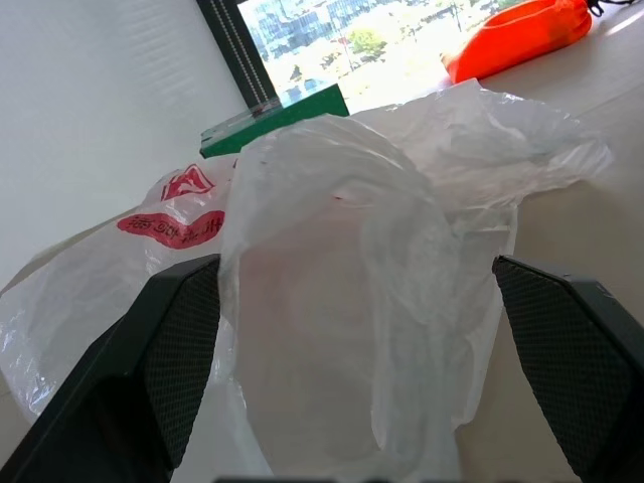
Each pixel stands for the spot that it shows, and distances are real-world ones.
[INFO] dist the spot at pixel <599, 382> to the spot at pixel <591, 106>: 0.30 m
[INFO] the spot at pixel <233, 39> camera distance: 0.71 m
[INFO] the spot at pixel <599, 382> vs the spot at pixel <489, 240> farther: The spot at pixel <489, 240>
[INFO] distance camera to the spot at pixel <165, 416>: 0.07 m
